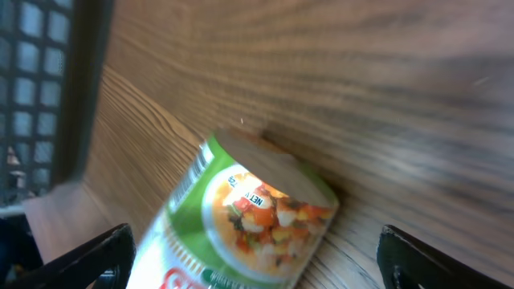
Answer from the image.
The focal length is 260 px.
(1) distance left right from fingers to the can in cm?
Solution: left by 0.8 cm
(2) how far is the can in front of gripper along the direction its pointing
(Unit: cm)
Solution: 0.8 cm
